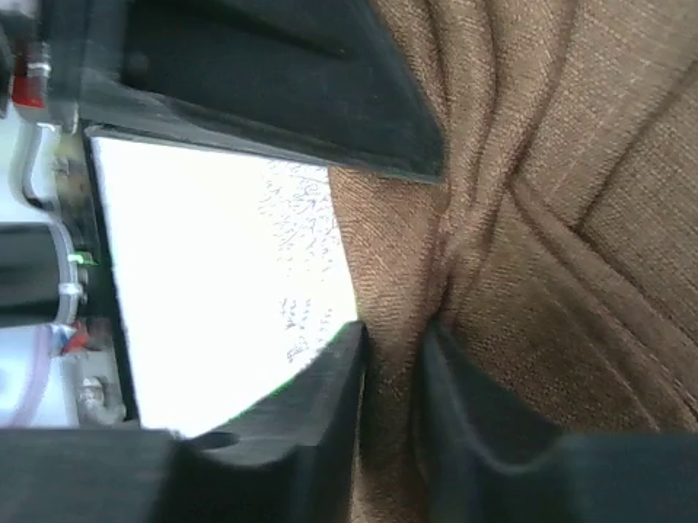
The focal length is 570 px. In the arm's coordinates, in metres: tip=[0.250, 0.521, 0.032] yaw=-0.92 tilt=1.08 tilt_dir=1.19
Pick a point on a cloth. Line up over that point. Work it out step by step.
Cloth: at (636, 245)
Where the gripper would land: (393, 333)
Offset right in the image ≈ 0.058 m
Offset up in the image ≈ 0.022 m
Image right, in the arm's axes = (cos(yaw), sin(yaw)) = (cos(-0.92), sin(-0.92)) = (0.606, -0.796)
Image up, in the arm's axes = (-sin(yaw), cos(yaw)) = (0.796, 0.606)
Move = offset right × image right + offset up × image up = 0.058 × (0.606, -0.796) + 0.022 × (0.796, 0.606) = (0.053, -0.033) m
New position = tip + move = (0.250, 0.521) + (0.053, -0.033) = (0.303, 0.488) m
Distance to move = √(0.053² + (-0.033)²) = 0.062 m
Lined up before the move (within 0.02 m)? 0.062 ≥ 0.02, so no
